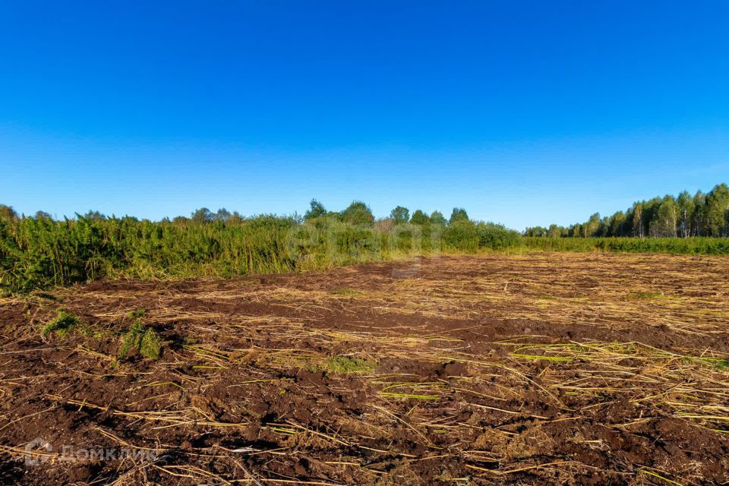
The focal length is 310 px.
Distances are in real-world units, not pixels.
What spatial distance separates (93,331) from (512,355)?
475 cm

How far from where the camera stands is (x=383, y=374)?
2834 mm

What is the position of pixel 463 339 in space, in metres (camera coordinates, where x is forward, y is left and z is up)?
(3.79, -1.20, -1.16)

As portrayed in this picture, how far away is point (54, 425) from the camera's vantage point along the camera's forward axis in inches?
77.8

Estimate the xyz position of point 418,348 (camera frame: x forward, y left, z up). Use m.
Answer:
(3.48, -0.59, -1.18)

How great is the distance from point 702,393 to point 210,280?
9.39 meters

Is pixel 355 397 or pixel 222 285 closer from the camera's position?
pixel 355 397

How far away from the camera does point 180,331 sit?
3.93 meters

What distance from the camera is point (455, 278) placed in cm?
907

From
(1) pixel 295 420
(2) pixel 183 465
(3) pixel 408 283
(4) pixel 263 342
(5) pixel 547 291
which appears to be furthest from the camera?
(3) pixel 408 283

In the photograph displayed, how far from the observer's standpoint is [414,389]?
101 inches

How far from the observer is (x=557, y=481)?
62.9 inches

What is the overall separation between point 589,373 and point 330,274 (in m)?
8.00

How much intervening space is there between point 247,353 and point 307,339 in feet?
2.35

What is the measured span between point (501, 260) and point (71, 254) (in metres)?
17.5

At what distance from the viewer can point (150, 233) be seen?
9.09 m

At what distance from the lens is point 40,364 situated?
2953 millimetres

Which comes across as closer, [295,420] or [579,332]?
[295,420]

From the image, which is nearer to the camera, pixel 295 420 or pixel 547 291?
pixel 295 420

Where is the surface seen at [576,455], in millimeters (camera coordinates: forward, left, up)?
(1795, -1214, -1214)

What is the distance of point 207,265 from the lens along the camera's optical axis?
954cm

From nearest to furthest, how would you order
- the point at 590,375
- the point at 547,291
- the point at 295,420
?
the point at 295,420 < the point at 590,375 < the point at 547,291

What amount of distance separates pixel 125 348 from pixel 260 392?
1688mm
